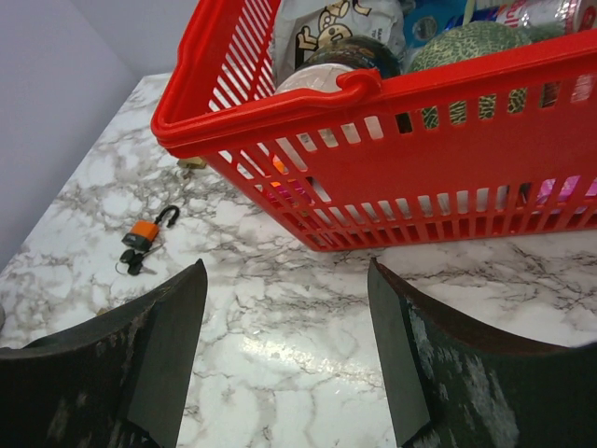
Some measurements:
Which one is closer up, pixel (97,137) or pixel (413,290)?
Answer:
Pixel (413,290)
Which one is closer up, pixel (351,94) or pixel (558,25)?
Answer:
Pixel (351,94)
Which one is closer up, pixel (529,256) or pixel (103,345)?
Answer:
Pixel (103,345)
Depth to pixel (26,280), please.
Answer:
63.1 centimeters
